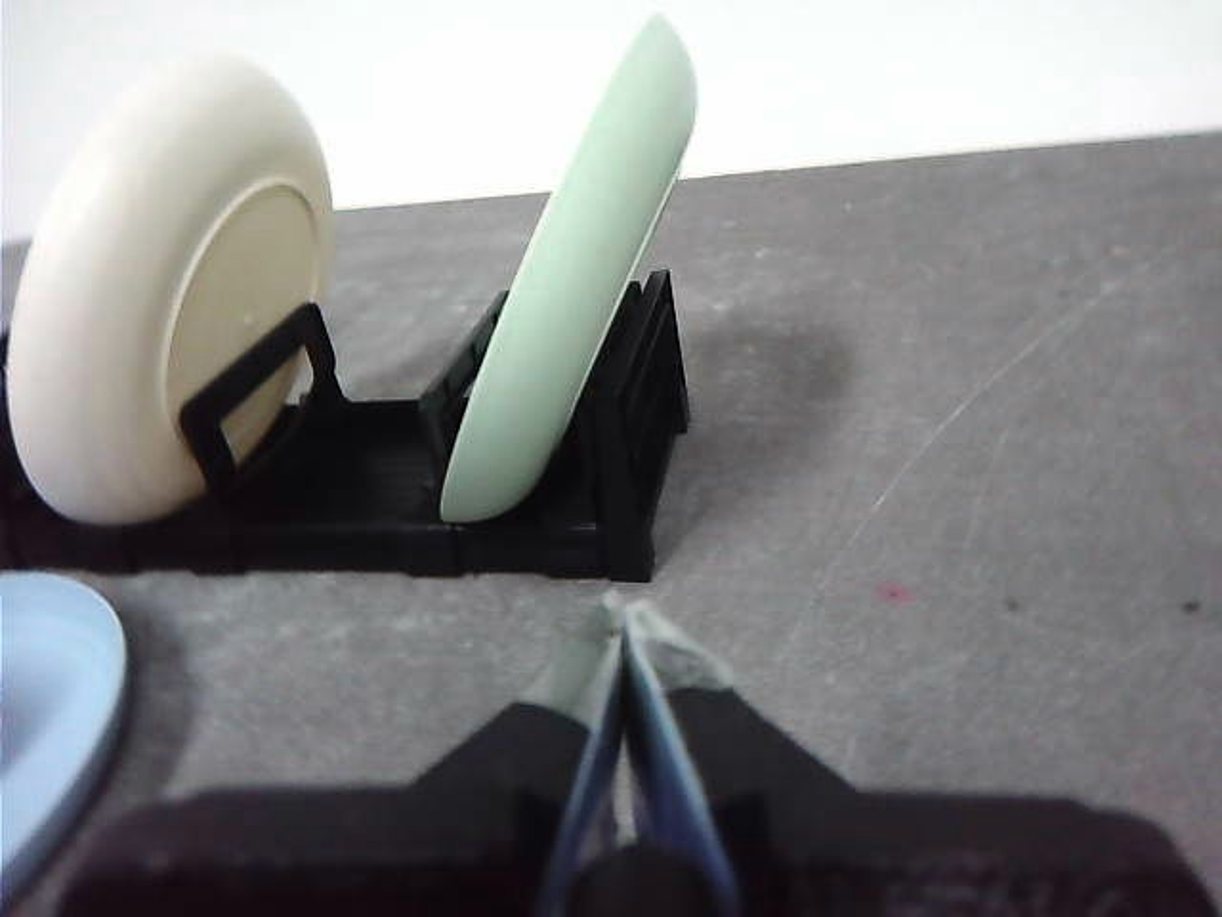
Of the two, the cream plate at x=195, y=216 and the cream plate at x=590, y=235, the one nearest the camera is the cream plate at x=590, y=235.
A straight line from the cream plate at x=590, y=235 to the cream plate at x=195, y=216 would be 152 millimetres long.
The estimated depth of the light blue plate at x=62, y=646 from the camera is 330 millimetres.
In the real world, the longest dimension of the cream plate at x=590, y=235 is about 169 millimetres.
